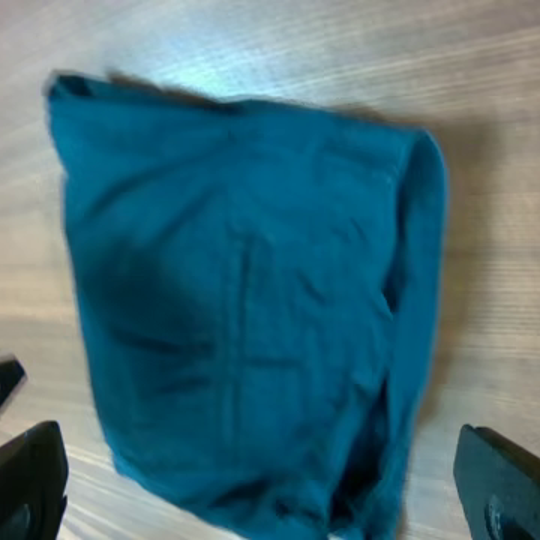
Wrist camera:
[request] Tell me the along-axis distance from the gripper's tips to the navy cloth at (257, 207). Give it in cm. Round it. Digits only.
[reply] 19
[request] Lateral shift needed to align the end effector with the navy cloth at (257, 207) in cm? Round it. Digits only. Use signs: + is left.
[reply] 1
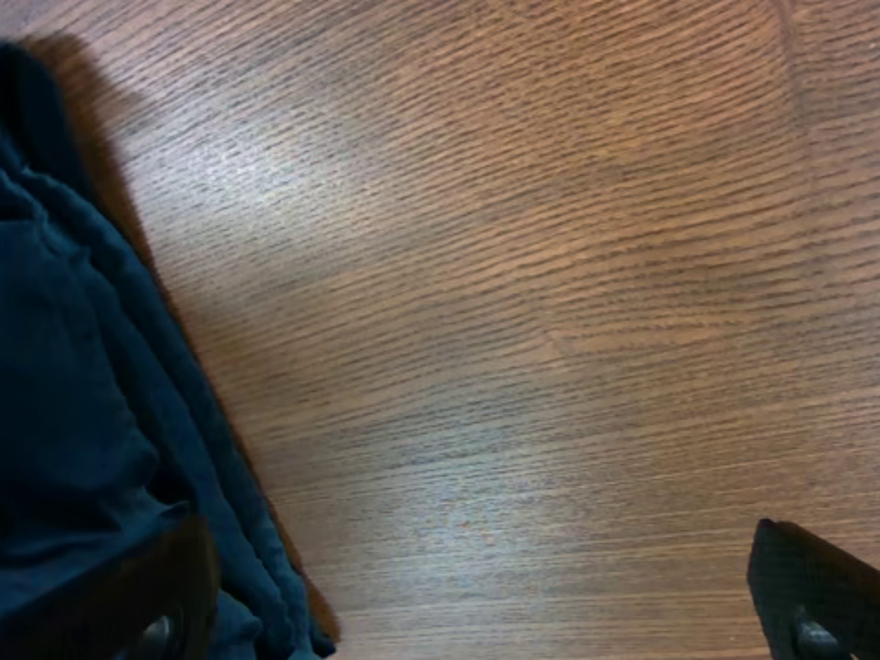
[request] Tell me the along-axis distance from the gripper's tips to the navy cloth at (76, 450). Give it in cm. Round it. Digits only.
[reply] 10
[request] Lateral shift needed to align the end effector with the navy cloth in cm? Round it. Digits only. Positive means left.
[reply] 15
